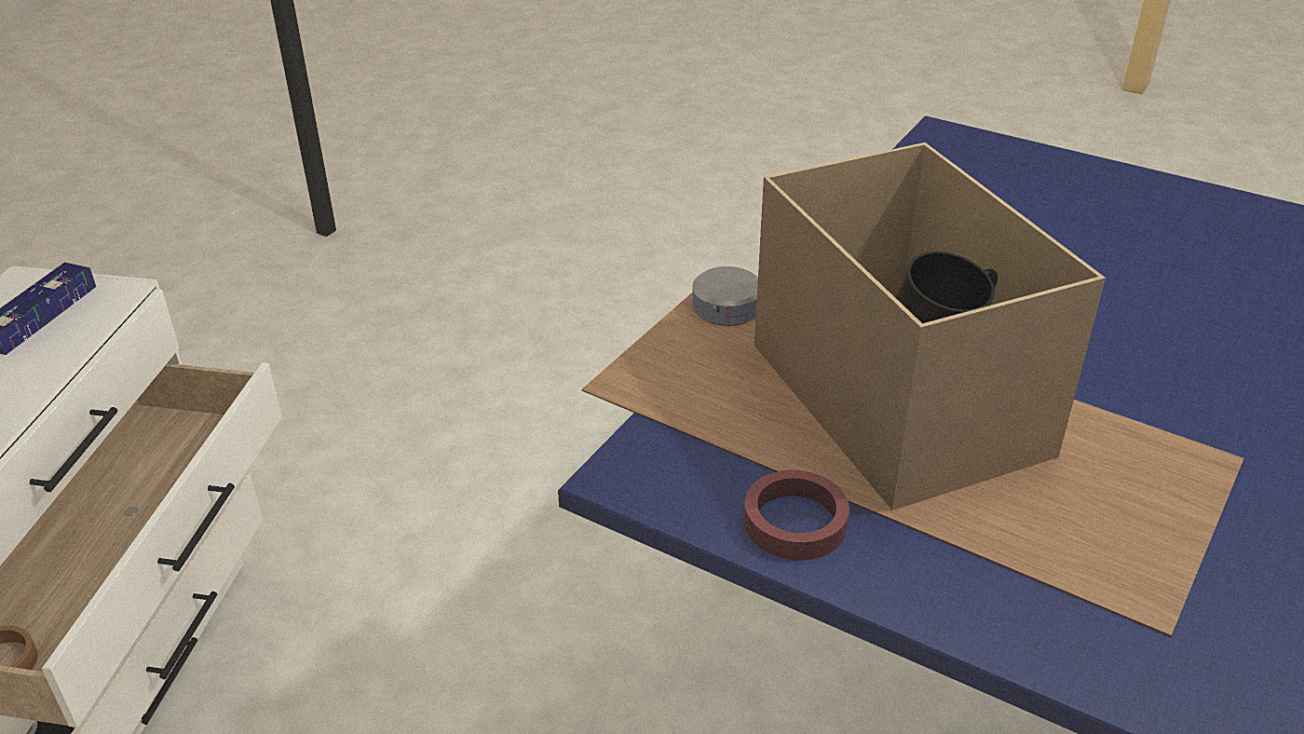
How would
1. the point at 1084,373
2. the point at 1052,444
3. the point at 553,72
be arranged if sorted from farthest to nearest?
the point at 553,72 → the point at 1084,373 → the point at 1052,444

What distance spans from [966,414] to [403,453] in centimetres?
157.3

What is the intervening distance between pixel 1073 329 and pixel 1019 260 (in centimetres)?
11.3

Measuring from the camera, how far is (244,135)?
144.08 inches

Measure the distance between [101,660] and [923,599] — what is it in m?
1.058

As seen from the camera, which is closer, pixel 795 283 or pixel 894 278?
pixel 795 283

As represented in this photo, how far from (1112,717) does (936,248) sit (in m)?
0.561

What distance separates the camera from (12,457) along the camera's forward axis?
5.124ft

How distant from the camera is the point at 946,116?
12.258 ft

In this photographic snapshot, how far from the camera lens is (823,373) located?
125.8 cm

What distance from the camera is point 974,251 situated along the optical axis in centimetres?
129.5

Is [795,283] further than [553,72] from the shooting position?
No

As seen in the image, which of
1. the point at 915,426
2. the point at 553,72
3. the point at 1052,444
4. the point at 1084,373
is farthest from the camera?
the point at 553,72

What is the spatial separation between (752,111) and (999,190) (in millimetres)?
2145

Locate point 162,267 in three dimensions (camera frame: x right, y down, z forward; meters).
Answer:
(-1.238, -0.251, 3.066)

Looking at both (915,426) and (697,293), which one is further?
(697,293)

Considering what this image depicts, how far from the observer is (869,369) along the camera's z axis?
116.3 cm

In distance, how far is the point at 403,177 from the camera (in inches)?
135.53

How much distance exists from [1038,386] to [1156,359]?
302 mm

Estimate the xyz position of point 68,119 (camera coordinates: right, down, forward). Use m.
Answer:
(-1.807, -0.766, 3.754)

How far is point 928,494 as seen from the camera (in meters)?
1.198

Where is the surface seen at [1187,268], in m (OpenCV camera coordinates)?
(0.681, -0.125, 1.543)

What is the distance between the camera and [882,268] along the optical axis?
4.650 ft
